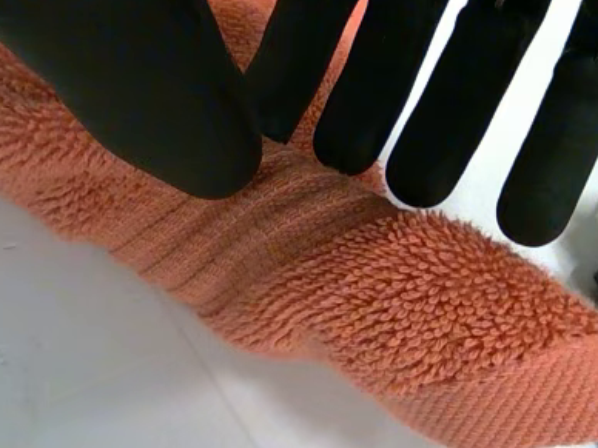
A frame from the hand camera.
<question>Tell me the depth offset from the spot at (x=222, y=73) to the spot at (x=57, y=150).</question>
<answer>approximately 4.8 cm</answer>
<question>What is the distance between the camera and the spot at (x=265, y=367)?</question>
<answer>approximately 14.8 cm</answer>
<question>Find out if the spot at (x=481, y=14) is farther than 7 cm from the camera
(Y/N)</question>
<answer>Y</answer>
<question>Which object lies further away from the lens, the orange towel at (x=443, y=307) or the spot at (x=57, y=51)?</question>
<answer>the orange towel at (x=443, y=307)</answer>
<question>From the camera, how far is the spot at (x=477, y=6)?</question>
<answer>approximately 12.3 cm</answer>
